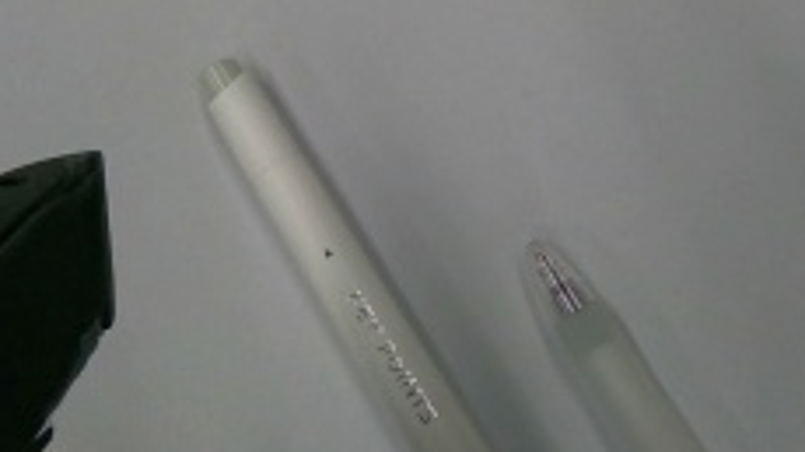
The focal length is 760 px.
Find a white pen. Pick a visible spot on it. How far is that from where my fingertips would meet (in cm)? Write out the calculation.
Where the fingertips would meet: at (454, 163), depth ~ 11.2 cm
White pen: at (386, 352), depth ~ 15.4 cm
Ahead = object depth - fingertip depth = 15.4 - 11.2 = 4.2 cm
Right of the fingertips ~ -1.0 cm
Down from the fingertips ~ 4.1 cm
Distance = sqrt(ahead**2 + right**2 + down**2) = sqrt(4.2**2 + (-1.0)**2 + 4.1**2) = 6.0 cm
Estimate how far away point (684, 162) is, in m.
0.161
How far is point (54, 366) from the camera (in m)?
0.066
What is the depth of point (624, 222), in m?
0.159
